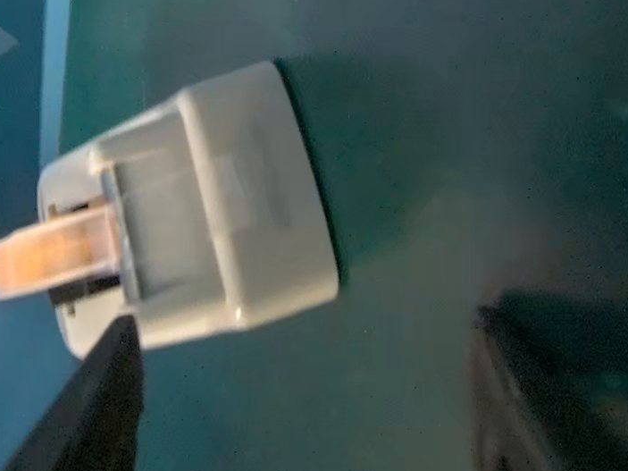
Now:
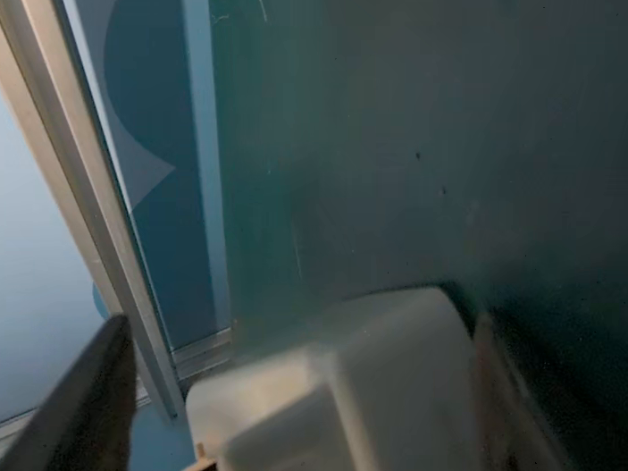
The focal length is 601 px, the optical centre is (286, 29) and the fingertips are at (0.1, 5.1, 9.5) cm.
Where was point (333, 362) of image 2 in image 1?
[185, 93]
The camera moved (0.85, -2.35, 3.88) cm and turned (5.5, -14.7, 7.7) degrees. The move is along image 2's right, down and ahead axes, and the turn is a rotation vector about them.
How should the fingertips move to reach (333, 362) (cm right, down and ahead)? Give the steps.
Same point in image 1: (185, 93)
Lens distortion: small
Corrected for the turn = (185, 93) rotated by (-5.5, 14.7, -7.7) degrees = (353, 154)
Shift in y = 154 - 362 = -208 px
Pixels from centre = 154 - 29 = 125 px
Depth = (focal length × move down - pixels from centre × move ahead) / shift = (601 × (-2.35) - 125 × 3.88) / (-208) = (-1412.35 - 485) / (-208) = -1897.35 / (-208) = 9.1 cm
Right of the camera ≈ 0.7 cm
Down from the camera ≈ 4.7 cm
Offset = (right, down, depth) - fingertips = (0.7, 4.7, 9.1) - (0.1, 5.1, 9.5) = (0.6, -0.4, -0.4) cm
Between the fingers? yes
